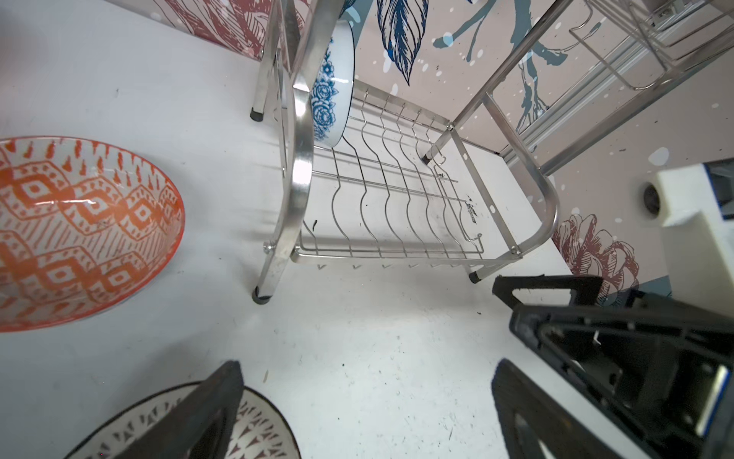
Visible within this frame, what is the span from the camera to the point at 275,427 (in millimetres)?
149

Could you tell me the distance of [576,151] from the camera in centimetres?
29.7

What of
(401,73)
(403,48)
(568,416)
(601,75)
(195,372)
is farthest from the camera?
(601,75)

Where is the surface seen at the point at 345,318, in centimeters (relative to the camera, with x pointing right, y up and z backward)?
(-2.0, -8.9, -26.2)

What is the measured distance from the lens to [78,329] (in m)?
0.17

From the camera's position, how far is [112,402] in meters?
0.16

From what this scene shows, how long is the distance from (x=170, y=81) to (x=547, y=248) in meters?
0.74

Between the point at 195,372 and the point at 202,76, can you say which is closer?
the point at 195,372

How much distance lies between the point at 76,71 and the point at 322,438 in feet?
1.29

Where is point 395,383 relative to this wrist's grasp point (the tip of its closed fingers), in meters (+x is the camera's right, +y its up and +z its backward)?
(0.031, -0.096, -0.160)

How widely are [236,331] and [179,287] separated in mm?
56

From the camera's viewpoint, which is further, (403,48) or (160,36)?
(403,48)

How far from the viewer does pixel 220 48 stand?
1.248ft

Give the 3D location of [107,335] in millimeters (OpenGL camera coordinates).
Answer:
(-173, -70, -172)

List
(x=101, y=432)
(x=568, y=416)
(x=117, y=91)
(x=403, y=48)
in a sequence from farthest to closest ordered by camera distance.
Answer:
(x=403, y=48) → (x=117, y=91) → (x=101, y=432) → (x=568, y=416)

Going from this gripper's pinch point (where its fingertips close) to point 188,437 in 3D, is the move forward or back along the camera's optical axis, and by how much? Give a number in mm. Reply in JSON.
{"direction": "back", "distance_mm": 27}

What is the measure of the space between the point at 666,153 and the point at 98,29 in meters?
0.95

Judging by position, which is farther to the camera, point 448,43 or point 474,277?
point 448,43

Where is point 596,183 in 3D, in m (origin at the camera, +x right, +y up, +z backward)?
(0.560, 0.091, -0.625)

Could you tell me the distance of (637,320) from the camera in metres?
0.12

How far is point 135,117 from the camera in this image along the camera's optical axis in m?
0.26

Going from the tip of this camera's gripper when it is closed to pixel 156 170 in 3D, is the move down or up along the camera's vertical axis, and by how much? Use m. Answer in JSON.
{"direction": "up", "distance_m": 0.087}

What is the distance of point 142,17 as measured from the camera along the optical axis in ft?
1.10

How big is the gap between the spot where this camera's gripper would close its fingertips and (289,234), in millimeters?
92

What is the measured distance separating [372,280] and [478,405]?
0.571 ft

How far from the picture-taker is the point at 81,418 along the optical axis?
15.0 centimetres

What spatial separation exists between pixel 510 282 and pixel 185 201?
0.30 metres
